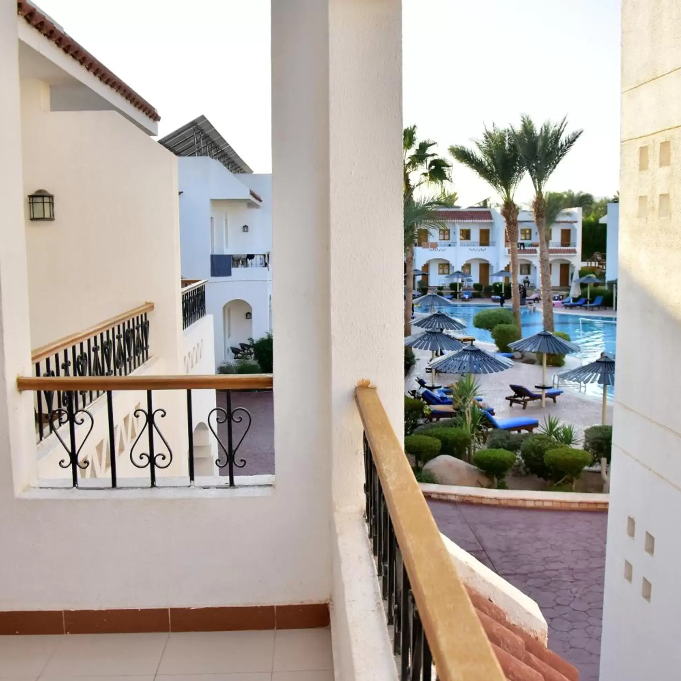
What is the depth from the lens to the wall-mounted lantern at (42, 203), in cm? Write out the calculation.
Edges: (41, 189), (41, 221)
Physical size across the line of sight ~ 27.9 cm
Apparent size = 221 - 189 = 32 px
Focal length ~ 820 px
Distance = focal length * physical size / apparent size = 820 * 27.9 / 32 = 714.9 cm
